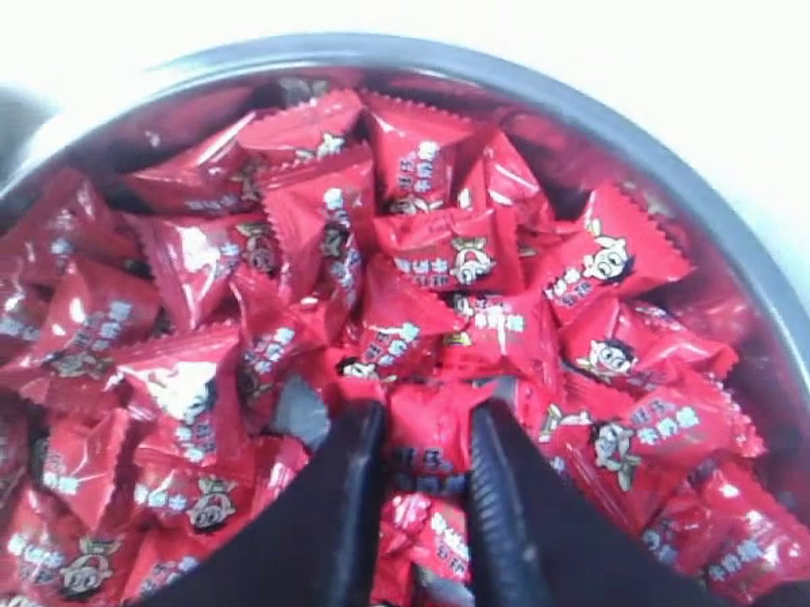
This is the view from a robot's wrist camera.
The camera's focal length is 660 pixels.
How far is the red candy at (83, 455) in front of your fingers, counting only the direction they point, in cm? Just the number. 3.9
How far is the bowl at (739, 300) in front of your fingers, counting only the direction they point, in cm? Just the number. 4.1
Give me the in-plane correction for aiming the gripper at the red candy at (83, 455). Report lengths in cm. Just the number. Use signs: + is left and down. 8.5, 3.0
